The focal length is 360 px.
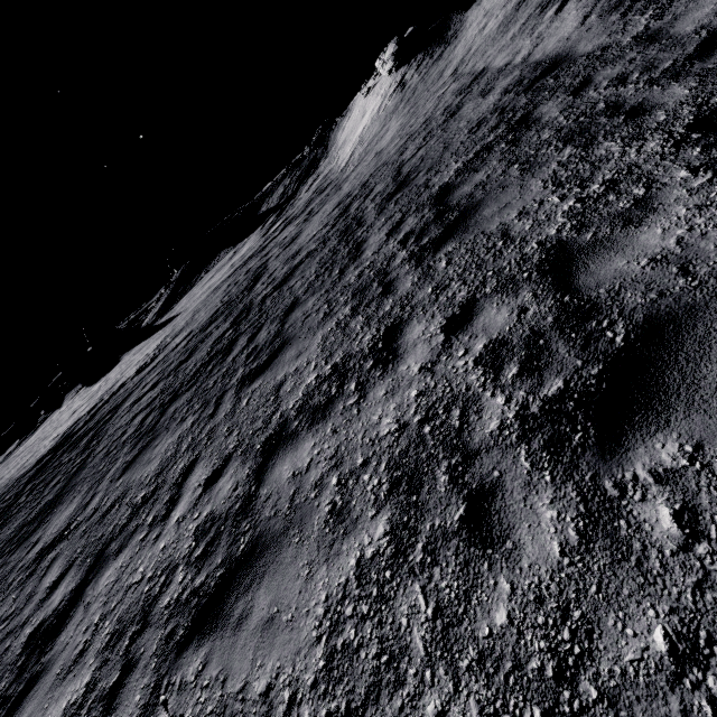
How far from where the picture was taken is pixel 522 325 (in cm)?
353

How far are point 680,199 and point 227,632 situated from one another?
578 cm

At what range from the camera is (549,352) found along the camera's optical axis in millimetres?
3115

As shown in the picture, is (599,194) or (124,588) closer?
(599,194)

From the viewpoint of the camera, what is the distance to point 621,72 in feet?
19.5

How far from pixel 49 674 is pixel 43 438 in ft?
69.0

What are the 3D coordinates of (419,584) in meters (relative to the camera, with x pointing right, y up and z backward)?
(0.42, -1.56, -2.48)

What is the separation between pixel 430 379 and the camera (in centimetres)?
383

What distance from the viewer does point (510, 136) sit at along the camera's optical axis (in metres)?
7.05

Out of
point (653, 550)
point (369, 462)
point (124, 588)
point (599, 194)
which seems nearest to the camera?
point (653, 550)

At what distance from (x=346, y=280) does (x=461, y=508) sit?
5.52m

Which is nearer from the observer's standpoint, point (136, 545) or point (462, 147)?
point (136, 545)

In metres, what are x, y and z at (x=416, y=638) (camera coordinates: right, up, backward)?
(0.37, -1.77, -2.27)

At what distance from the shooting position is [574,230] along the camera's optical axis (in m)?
4.03

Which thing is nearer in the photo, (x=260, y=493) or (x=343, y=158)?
(x=260, y=493)

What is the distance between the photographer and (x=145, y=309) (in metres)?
53.4

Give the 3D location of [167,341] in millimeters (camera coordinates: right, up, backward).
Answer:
(-8850, 805, -16609)

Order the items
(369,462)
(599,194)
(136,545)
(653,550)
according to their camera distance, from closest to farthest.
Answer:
(653,550) < (369,462) < (599,194) < (136,545)

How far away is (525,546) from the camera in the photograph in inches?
88.2

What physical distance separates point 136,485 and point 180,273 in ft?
132

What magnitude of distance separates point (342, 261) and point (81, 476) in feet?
30.4

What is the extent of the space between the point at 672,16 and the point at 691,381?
25.5ft

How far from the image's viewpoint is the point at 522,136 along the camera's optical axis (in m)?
6.72
